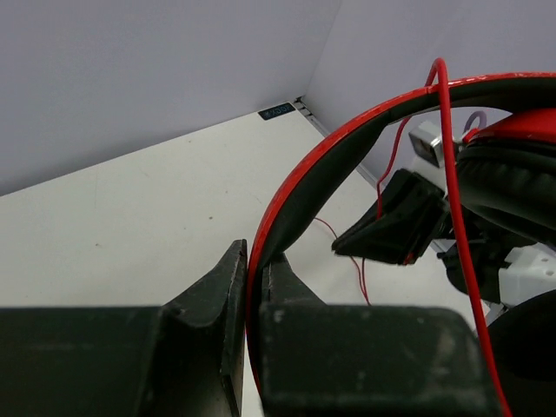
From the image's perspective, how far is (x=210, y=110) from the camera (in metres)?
0.78

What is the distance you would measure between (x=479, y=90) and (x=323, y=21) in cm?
77.0

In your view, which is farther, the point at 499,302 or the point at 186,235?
the point at 186,235

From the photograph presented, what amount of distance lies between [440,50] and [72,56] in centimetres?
65.2

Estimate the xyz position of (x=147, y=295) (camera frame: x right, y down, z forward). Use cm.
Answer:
(-20.7, 14.0, 56.5)

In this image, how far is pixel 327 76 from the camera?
35.03 inches

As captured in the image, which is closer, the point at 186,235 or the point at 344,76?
the point at 186,235

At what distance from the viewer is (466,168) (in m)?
0.14

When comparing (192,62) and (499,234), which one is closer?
(499,234)

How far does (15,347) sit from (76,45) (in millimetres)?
590

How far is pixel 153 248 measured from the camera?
613 mm

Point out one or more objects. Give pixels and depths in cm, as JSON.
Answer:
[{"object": "headband", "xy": [295, 200], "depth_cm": 11.7}]

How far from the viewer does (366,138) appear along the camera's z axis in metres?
0.12

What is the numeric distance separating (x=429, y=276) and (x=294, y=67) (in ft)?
1.92

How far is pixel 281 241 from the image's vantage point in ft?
0.39

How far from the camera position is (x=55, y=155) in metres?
0.62

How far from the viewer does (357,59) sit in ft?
2.63

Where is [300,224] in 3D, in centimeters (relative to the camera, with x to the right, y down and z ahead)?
(1.0, 0.5, 12.1)
